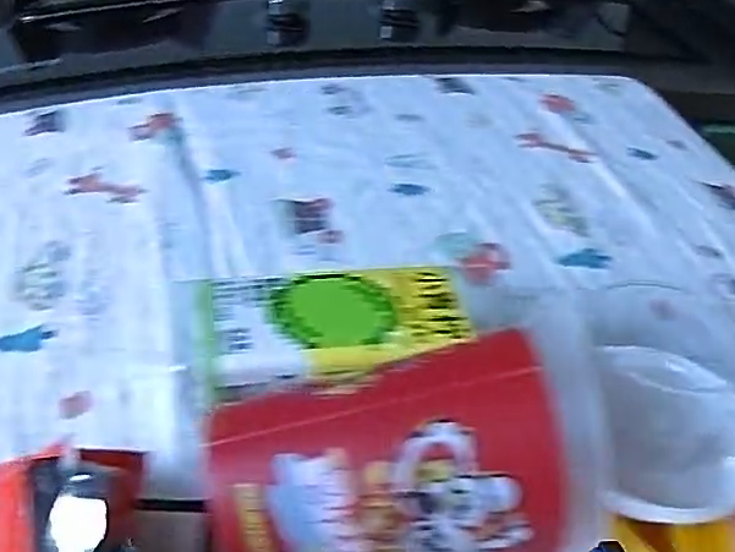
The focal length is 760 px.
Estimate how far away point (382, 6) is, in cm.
65.3
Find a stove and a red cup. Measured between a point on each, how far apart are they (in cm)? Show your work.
Stove: at (140, 1), depth ≈ 64.0 cm
Red cup: at (431, 459), depth ≈ 21.1 cm
Difference across the image ≈ 43.2 cm
Depth difference = 64.0 - 21.1 = 42.9 cm
Distance = √(difference across the image² + depth difference²) = √(43.2² + 42.9²) = 60.9 cm
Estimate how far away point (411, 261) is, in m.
0.378
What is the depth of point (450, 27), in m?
0.660
